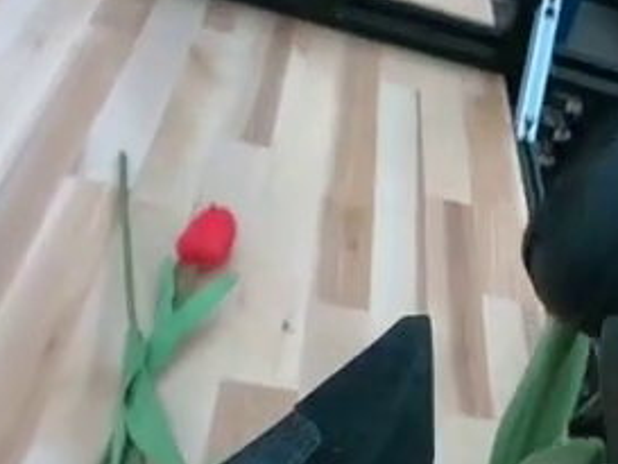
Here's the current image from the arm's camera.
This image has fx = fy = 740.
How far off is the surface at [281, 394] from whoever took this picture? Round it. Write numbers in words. forty-six centimetres
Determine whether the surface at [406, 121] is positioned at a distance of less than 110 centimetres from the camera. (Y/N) Y
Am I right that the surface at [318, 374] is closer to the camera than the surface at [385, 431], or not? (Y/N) N
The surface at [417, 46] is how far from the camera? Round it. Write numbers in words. seventy-eight centimetres
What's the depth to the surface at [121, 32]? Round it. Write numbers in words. sixty-nine centimetres
